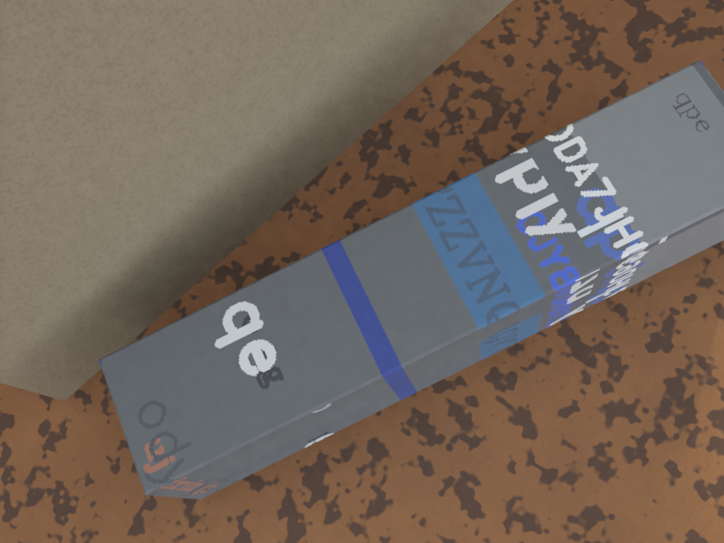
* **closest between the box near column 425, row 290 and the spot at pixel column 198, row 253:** box near column 425, row 290
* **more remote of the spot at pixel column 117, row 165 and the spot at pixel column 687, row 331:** spot at pixel column 687, row 331
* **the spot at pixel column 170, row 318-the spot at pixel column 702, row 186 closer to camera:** spot at pixel column 702, row 186
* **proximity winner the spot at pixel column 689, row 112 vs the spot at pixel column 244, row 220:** spot at pixel column 689, row 112
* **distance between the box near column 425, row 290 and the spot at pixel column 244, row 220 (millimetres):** 80
